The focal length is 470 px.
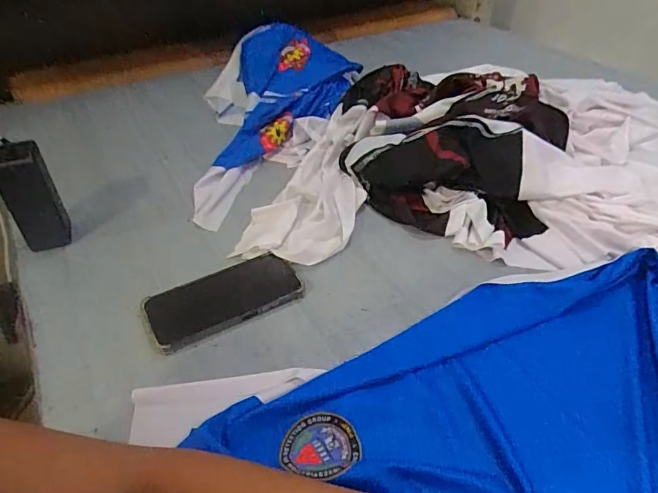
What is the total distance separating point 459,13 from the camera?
1.418 m

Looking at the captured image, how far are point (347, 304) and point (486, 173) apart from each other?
0.923 feet

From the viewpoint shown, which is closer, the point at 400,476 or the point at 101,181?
the point at 400,476

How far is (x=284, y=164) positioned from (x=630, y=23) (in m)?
1.238

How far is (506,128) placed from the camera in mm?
693

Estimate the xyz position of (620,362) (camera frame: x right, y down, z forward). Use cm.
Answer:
(29.7, 11.8, 48.3)

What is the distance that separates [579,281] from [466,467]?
0.275 meters

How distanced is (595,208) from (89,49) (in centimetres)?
105.5

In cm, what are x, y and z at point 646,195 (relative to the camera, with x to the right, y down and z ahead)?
(42.6, -6.8, 63.6)

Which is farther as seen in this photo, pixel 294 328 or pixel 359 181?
pixel 359 181

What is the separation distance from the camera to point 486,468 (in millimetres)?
400

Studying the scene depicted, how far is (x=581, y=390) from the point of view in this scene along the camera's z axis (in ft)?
1.509

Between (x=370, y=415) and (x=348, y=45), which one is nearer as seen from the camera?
(x=370, y=415)

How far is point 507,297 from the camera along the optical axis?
540 mm

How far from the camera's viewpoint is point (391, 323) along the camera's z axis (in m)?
0.520

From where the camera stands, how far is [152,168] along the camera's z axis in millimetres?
796

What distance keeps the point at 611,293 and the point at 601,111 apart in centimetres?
41.5

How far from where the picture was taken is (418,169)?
0.674 m

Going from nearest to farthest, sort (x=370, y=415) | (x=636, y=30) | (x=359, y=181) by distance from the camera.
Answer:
(x=370, y=415), (x=359, y=181), (x=636, y=30)

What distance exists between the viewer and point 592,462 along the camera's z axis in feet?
1.336

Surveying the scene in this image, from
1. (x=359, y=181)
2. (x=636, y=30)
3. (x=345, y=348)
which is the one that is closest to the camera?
(x=345, y=348)

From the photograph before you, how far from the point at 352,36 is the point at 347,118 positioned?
768 mm

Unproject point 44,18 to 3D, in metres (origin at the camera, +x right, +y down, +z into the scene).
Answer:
(-0.615, -0.492, 1.025)
